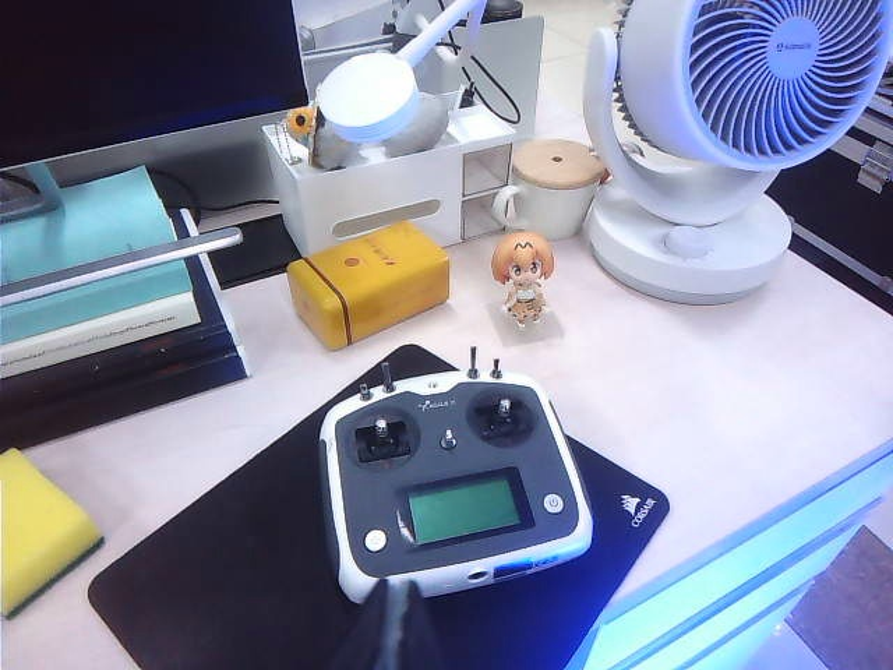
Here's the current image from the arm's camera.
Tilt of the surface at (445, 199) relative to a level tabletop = 88 degrees
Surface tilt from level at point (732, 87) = 75 degrees
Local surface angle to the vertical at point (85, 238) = 89 degrees
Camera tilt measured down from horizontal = 43 degrees
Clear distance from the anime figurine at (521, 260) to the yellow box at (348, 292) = 0.045 m
